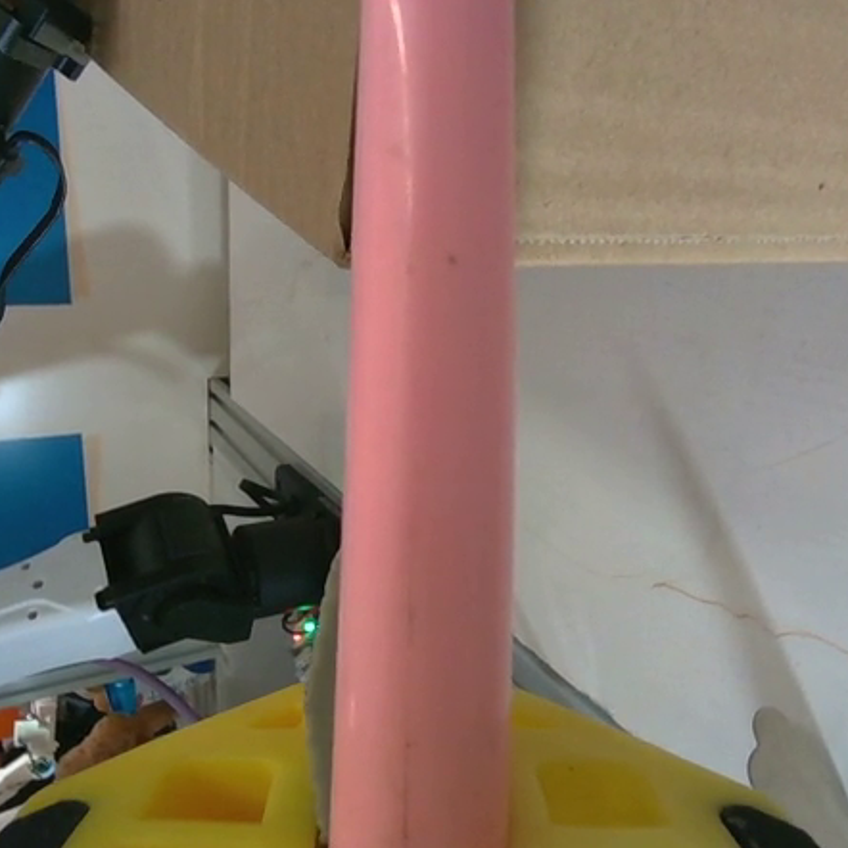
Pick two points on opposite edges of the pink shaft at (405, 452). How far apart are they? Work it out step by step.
Physical size ≈ 1.4 cm
Edges: (348, 451), (513, 454)
Size in the image = √((513 - 348)² + (454 - 451)²) = 165 px
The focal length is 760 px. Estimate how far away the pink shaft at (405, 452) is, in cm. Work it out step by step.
Distance from the camera = focal length × physical size / size in the image = 760 × 1.4 / 165 = 6.4 cm
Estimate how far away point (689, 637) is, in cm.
25.8
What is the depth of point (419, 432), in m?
0.06
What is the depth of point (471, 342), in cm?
6.2
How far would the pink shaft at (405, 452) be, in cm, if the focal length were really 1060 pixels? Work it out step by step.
Distance from the camera = focal length × physical size / size in the image = 1060 × 1.4 / 165 = 9.0 cm
